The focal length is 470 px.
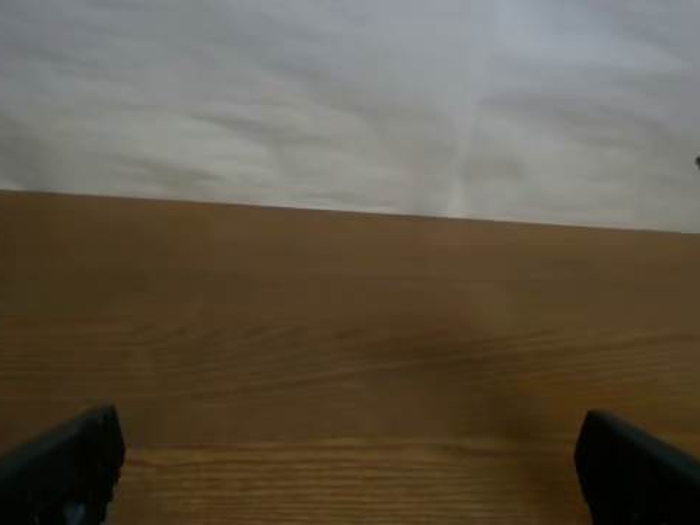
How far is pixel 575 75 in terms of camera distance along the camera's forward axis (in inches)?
23.82

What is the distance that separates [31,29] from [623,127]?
73.4 cm

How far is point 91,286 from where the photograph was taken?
42.8cm

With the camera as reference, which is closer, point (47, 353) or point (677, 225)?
point (47, 353)

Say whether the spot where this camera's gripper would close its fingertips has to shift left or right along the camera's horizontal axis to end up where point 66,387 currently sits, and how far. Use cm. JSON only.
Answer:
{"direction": "left", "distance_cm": 19.6}

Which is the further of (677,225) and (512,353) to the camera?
(677,225)

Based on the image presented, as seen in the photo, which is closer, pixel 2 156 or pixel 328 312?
pixel 328 312

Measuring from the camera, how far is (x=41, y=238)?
49.0cm

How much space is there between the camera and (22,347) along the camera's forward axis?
0.350 m

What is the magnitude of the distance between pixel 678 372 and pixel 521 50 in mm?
400

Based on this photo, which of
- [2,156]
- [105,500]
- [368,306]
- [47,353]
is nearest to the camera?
[105,500]

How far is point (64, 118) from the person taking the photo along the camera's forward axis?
1.788 feet

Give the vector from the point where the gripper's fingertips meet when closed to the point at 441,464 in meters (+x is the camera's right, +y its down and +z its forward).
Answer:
(0.060, 0.096, 0.212)

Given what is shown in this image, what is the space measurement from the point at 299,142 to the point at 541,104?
32.0cm

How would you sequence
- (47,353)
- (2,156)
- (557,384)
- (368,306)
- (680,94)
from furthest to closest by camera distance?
1. (680,94)
2. (2,156)
3. (368,306)
4. (557,384)
5. (47,353)

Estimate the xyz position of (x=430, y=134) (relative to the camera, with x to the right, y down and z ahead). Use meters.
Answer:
(0.106, -0.167, 0.620)

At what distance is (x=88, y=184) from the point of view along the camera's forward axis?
1.939 feet

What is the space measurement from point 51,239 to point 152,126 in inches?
6.93

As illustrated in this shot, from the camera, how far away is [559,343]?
447 millimetres

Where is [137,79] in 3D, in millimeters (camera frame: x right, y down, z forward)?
(-243, -209, 536)

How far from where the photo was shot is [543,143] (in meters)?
0.649

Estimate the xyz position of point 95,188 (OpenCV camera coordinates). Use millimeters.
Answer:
(-324, -94, 596)

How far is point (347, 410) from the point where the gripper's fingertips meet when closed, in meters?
0.253

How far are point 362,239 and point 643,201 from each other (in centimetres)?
45.9

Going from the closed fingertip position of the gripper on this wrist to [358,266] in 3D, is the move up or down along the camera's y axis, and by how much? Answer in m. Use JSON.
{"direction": "up", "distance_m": 0.032}

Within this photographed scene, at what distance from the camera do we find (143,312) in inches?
15.96

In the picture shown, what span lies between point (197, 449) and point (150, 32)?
44.8 cm
